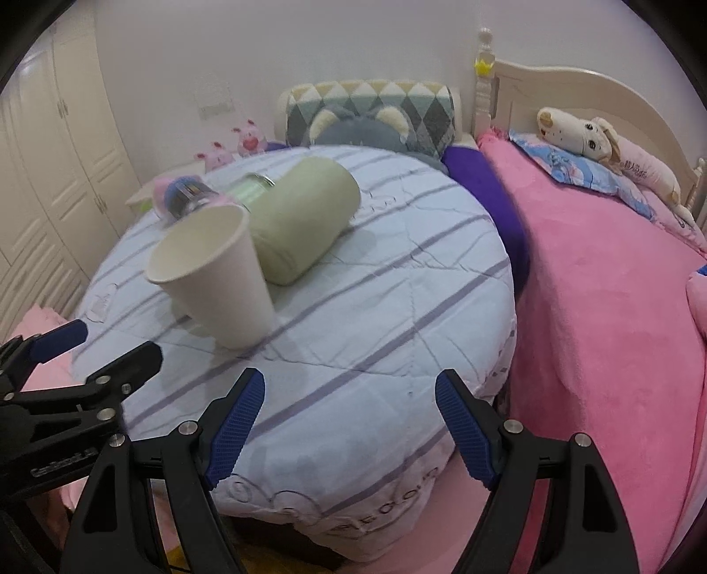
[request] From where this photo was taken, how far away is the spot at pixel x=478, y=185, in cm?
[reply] ~60.6 cm
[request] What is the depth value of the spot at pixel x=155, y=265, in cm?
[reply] ~13.7 cm
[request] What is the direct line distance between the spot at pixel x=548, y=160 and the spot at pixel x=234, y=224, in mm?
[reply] ~981 mm
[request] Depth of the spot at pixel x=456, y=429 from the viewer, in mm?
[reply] ~89 mm
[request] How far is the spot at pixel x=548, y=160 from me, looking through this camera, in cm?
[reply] ~63.8 cm
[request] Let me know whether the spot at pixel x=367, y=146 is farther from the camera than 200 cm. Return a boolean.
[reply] false
